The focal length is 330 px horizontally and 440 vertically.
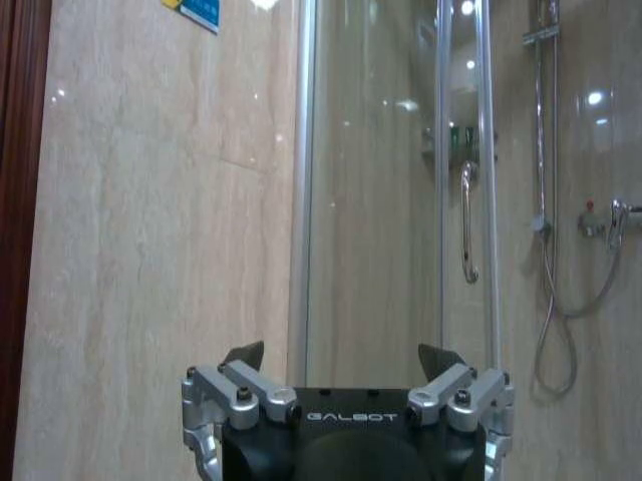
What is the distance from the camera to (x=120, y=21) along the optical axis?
0.56 m

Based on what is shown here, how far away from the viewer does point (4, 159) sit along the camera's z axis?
43.5 cm

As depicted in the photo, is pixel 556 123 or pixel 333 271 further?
pixel 556 123

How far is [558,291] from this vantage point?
41.87 inches

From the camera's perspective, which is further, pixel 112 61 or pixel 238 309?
pixel 238 309

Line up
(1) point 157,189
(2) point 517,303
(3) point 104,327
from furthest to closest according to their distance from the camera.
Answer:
(2) point 517,303 → (1) point 157,189 → (3) point 104,327

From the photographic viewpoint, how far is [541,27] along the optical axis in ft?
3.71

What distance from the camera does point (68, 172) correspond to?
490mm

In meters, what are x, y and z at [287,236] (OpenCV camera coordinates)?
(-0.089, -0.014, 0.772)

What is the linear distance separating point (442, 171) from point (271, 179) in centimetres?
37.7

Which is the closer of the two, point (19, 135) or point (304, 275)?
point (19, 135)

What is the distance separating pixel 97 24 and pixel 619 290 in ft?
4.50

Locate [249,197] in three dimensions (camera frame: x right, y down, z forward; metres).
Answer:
(-0.164, -0.076, 0.706)

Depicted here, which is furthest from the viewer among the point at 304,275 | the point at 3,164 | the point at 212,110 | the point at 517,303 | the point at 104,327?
the point at 517,303

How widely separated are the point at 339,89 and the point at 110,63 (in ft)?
1.54

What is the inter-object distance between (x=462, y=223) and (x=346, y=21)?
0.51 m

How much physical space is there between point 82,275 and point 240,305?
10.62 inches

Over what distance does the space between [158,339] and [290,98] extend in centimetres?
50.1

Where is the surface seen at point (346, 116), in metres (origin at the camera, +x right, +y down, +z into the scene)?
(0.050, -0.227, 0.772)

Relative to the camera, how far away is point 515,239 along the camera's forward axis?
1.17 m

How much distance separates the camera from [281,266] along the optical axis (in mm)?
754

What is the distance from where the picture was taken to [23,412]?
0.43m

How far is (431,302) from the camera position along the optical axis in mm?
563
